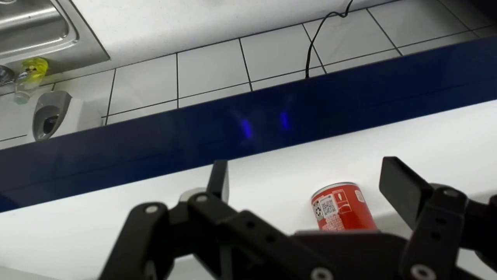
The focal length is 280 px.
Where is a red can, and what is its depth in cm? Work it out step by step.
Pixel: (342, 213)
Endpoints: (316, 219), (365, 203)
Apparent span = √((365 - 316)² + (219 - 203)²) = 52 px
Real span ≈ 5.4 cm
Distance = focal length × real span / apparent span = 280 × 5.4 / 52 = 29.1 cm
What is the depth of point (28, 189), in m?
0.249
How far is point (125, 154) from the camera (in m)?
0.255
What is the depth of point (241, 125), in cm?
25.4
